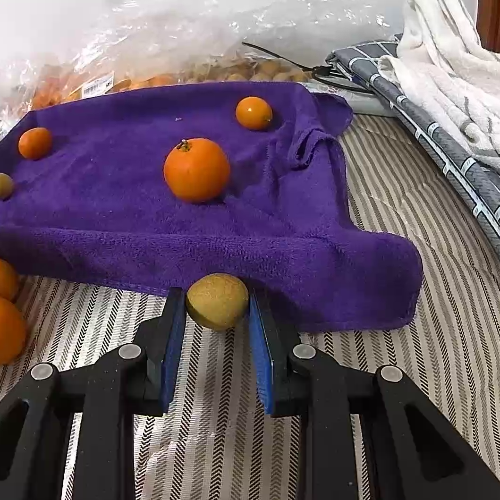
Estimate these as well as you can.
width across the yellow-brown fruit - 1.0 inches.
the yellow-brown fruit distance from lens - 4.2 inches.
